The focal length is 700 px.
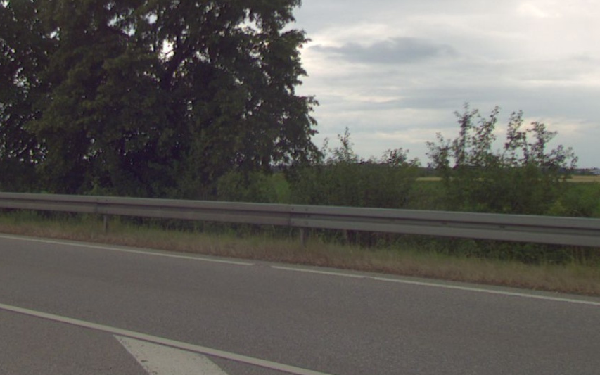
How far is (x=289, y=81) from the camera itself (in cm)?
1819

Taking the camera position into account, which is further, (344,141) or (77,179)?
(77,179)

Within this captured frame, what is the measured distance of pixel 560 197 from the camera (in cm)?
1214

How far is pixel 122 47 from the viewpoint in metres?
17.7

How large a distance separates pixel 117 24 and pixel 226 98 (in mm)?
7262

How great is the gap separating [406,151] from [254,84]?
15.7ft

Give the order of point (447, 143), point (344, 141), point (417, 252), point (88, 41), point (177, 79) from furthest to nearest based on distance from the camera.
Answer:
point (88, 41) → point (177, 79) → point (344, 141) → point (447, 143) → point (417, 252)

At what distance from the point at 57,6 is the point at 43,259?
11.1 m

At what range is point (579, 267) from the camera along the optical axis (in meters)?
9.10

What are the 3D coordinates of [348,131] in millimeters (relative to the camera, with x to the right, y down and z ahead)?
(843, -997, 13303)

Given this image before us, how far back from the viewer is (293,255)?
9845 millimetres

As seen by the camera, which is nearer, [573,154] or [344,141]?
[573,154]

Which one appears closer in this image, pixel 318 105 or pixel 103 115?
pixel 103 115

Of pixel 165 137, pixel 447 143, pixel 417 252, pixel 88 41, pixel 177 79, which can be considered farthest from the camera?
pixel 88 41

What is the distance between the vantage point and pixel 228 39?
17990mm

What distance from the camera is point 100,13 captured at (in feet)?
56.2

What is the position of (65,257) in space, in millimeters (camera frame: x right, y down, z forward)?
(-3365, 1011, 9773)

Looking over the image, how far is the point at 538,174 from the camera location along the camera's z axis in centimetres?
1064

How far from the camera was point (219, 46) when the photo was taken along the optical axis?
1776cm

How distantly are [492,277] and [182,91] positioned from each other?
1126 cm

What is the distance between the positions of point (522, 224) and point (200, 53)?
12.0 metres

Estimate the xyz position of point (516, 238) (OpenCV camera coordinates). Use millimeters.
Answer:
(2421, 557, 8844)

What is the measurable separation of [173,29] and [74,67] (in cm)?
326
